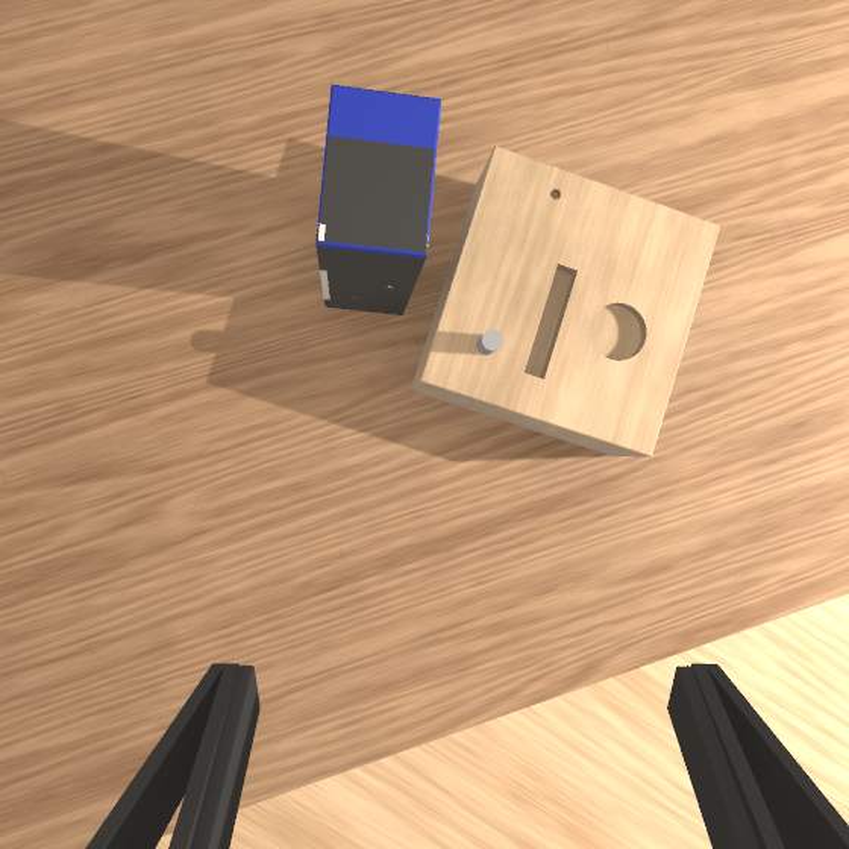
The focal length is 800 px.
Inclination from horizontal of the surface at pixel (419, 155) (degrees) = 0
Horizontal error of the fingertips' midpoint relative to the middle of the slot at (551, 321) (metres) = 0.11
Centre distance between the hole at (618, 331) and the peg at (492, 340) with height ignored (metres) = 0.06
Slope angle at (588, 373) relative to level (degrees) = 0
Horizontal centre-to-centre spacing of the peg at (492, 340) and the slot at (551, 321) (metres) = 0.03
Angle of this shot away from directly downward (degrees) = 6
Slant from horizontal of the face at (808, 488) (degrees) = 0
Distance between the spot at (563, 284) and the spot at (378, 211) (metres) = 0.12
